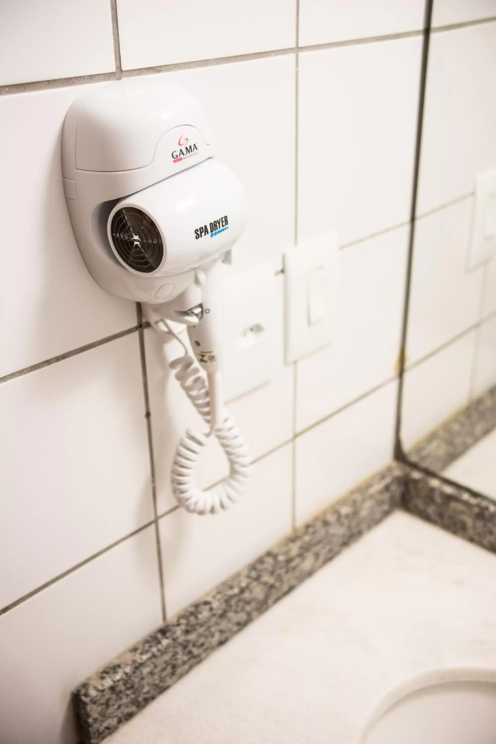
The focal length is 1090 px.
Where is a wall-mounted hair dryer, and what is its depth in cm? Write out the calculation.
Position in the image: (160, 242)
Edge pixels: (121, 81), (225, 507)
Size in pixels = √((225 − 121)² + (507 − 81)²) = 439 px
True size ≈ 36.1 cm
Depth = focal length × true size ÷ size in pixels = 1090 × 36.1 ÷ 439 = 89.6 cm
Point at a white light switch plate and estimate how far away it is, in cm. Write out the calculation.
Position in the image: (249, 329)
Edge pixels: (242, 393), (255, 268)
Size in pixels = √((255 − 242)² + (393 − 268)²) = 126 px
True size ≈ 12.7 cm
Depth = focal length × true size ÷ size in pixels = 1090 × 12.7 ÷ 126 = 109.9 cm
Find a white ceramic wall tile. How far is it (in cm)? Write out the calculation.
Position in the image: (245, 411)
Edge pixels: (154, 440), (292, 373)
Size in pixels = √((292 − 154)² + (440 − 373)²) = 153 px
True size ≈ 15.7 cm
Depth = focal length × true size ÷ size in pixels = 1090 × 15.7 ÷ 153 = 111.8 cm
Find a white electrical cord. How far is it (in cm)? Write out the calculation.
Position in the image: (200, 440)
Edge pixels: (145, 305), (219, 510)
Size in pixels = √((219 − 145)² + (510 − 305)²) = 218 px
True size ≈ 21.1 cm
Depth = focal length × true size ÷ size in pixels = 1090 × 21.1 ÷ 218 = 105.5 cm
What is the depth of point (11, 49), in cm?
85.2
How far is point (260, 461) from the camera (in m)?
1.18
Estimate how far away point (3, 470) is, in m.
0.94
